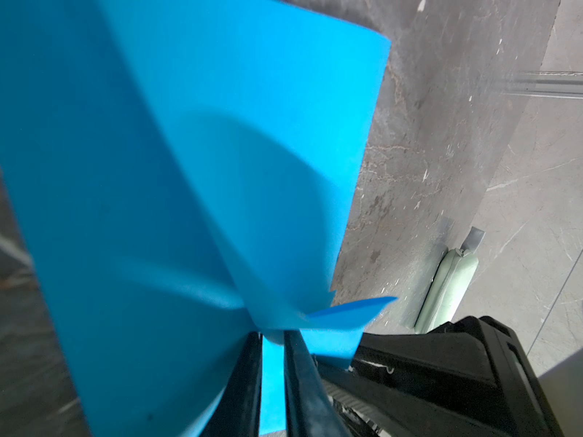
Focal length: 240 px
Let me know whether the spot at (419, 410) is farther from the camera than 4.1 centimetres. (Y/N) Y.
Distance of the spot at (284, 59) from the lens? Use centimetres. 5.9
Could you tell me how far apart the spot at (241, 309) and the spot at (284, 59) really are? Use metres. 0.070
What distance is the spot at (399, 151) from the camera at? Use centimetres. 13.4
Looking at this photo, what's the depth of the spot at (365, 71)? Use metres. 0.083
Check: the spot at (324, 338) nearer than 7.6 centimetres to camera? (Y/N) N.
